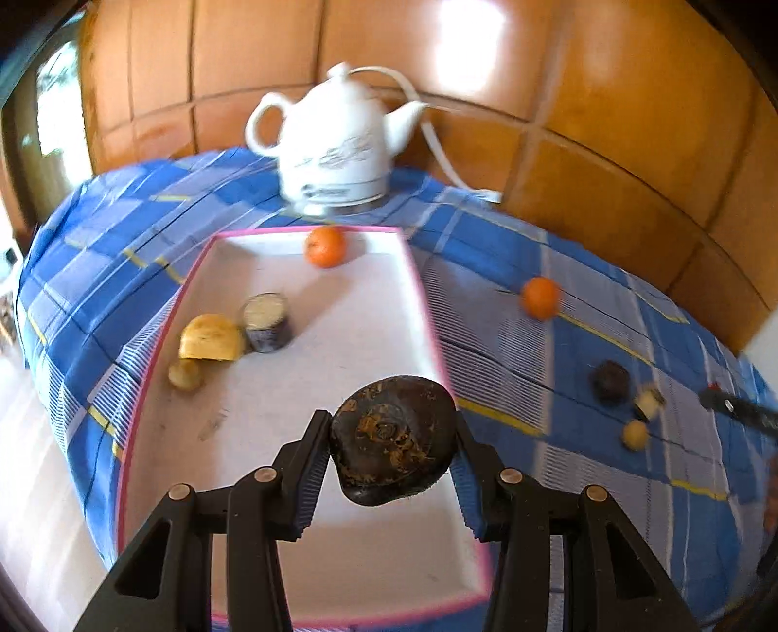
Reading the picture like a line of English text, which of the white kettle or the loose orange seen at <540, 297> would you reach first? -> the white kettle
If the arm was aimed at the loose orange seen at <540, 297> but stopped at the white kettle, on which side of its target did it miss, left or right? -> left
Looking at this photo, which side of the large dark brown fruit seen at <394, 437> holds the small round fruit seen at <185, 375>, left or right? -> left
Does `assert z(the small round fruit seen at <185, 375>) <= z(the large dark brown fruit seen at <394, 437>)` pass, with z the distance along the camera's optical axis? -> no
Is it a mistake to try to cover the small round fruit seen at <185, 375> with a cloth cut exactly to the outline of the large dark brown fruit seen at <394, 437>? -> no
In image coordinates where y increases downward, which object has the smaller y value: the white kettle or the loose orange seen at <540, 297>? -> the white kettle
